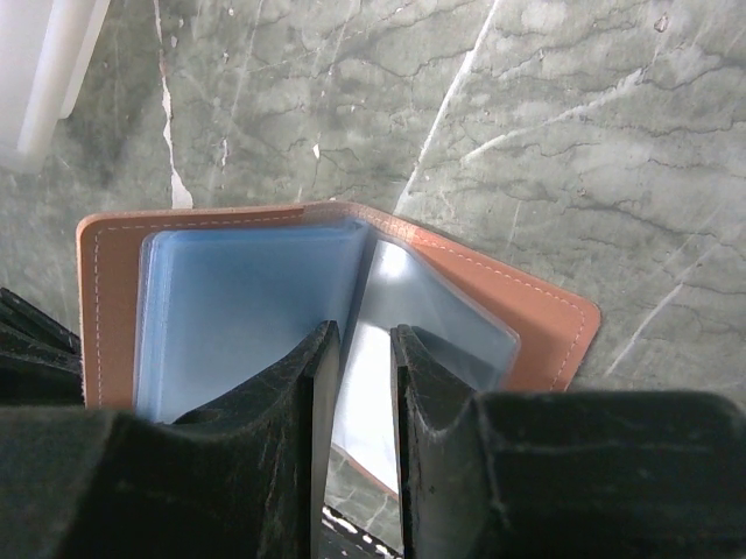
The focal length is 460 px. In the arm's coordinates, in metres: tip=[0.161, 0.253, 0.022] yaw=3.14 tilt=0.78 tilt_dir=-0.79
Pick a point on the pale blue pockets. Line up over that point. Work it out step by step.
Pale blue pockets: at (234, 316)
Spot straight below the gripper: (386, 318)
Error right in the image ≈ -0.020 m
Error up in the image ≈ 0.013 m
Image right, in the arm's axes = (cos(yaw), sin(yaw)) = (cos(3.14), sin(3.14)) = (-1.000, 0.002)
Image up, in the arm's axes = (-sin(yaw), cos(yaw)) = (-0.002, -1.000)
Move = error right × image right + error up × image up = -0.020 × (-1.000, 0.002) + 0.013 × (-0.002, -1.000) = (0.020, -0.013) m
Target = tip + move = (0.161, 0.253) + (0.020, -0.013) = (0.181, 0.240) m
Distance to move = √(0.020² + (-0.013)²) = 0.024 m
Lined up before moving (within 0.02 m)? 0.024 ≥ 0.02, so no
